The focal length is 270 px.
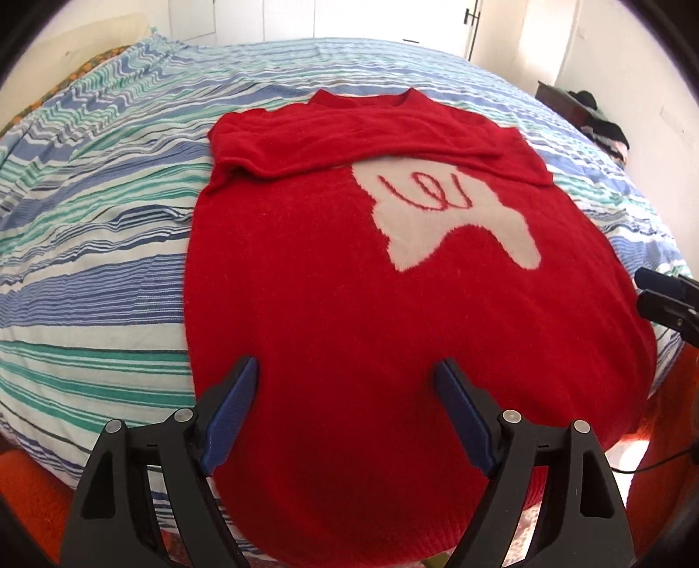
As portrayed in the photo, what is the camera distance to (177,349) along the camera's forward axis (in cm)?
11.3

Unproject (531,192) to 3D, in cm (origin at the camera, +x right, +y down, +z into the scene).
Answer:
(17.6, -9.2, 20.1)

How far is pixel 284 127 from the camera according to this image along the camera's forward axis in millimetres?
233

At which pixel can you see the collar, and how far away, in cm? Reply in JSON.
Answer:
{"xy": [363, 99], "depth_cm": 31.1}

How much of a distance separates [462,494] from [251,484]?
3.64 inches

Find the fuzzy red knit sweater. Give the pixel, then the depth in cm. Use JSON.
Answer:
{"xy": [332, 280], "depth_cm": 13.4}

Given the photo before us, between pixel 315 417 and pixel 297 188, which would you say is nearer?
pixel 315 417

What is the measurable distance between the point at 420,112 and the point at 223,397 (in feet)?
1.113

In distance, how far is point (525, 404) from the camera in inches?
4.03

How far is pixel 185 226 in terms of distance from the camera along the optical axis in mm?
160

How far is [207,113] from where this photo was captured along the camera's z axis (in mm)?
300

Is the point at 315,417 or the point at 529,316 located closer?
the point at 315,417

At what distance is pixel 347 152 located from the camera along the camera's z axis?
0.204 meters

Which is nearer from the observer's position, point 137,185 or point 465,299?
point 465,299

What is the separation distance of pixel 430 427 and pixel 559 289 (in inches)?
4.87

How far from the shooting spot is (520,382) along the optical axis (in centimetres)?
10.8

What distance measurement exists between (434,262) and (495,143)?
0.256 metres

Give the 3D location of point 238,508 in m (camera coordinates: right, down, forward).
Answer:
(-0.047, 0.095, 0.081)

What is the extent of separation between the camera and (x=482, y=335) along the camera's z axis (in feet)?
0.394
